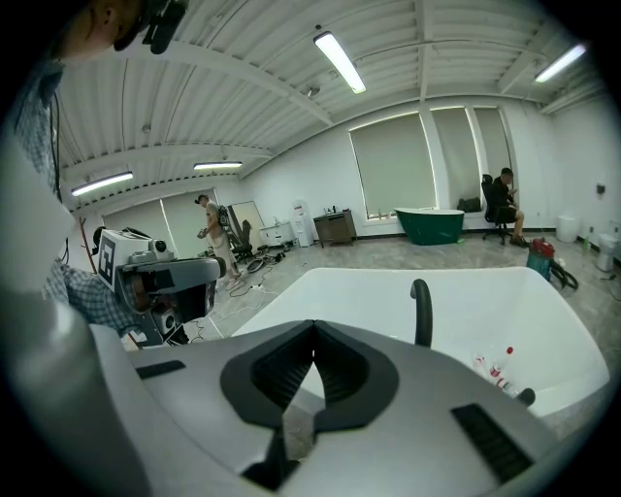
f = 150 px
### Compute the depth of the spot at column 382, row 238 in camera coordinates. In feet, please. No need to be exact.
Approx. 11 feet

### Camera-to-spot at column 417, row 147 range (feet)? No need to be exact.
Approx. 8 feet

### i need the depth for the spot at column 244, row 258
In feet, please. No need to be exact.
Approx. 14 feet

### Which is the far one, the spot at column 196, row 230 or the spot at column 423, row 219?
The spot at column 196, row 230

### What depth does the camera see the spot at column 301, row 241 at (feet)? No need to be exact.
Approx. 15 feet

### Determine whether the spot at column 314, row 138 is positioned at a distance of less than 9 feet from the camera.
No

